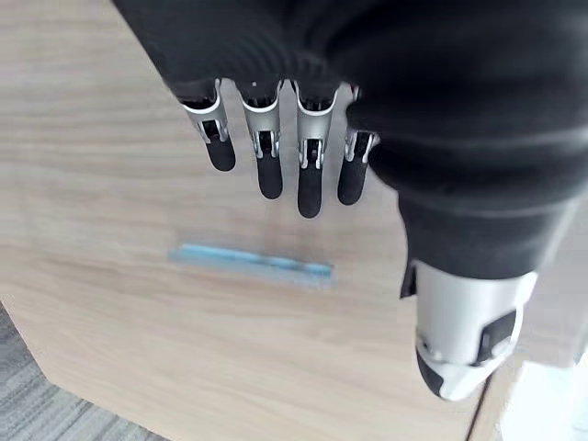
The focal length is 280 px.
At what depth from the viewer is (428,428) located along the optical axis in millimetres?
278

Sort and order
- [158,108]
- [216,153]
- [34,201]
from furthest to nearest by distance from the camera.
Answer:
[34,201]
[158,108]
[216,153]

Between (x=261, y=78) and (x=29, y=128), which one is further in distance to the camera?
(x=29, y=128)

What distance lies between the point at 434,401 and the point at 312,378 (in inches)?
4.87

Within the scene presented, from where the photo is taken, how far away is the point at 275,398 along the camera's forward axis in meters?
0.35

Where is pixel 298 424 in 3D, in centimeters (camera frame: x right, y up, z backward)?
(-0.6, -24.8, -35.4)

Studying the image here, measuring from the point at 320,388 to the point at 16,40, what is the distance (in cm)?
47.8

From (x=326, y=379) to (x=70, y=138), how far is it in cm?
37.7

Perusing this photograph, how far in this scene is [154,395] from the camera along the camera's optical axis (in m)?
0.46

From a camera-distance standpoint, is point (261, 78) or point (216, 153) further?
point (216, 153)

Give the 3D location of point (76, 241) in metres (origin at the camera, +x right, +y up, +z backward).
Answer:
(-0.294, -0.017, -0.363)

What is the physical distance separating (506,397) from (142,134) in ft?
1.32

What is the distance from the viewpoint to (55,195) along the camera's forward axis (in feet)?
1.11

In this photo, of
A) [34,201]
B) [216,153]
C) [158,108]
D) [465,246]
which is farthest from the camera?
[34,201]

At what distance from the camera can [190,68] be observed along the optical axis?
6.6 centimetres

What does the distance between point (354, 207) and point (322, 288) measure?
8.6cm

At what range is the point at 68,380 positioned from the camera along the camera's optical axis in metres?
0.56

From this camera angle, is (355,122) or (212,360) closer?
(355,122)

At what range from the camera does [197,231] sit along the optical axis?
288mm

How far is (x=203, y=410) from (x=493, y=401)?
0.39 metres

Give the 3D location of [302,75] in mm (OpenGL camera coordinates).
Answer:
(0, 33, -61)

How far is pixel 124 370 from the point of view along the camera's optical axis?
18.25 inches

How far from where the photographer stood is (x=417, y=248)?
6.3 cm
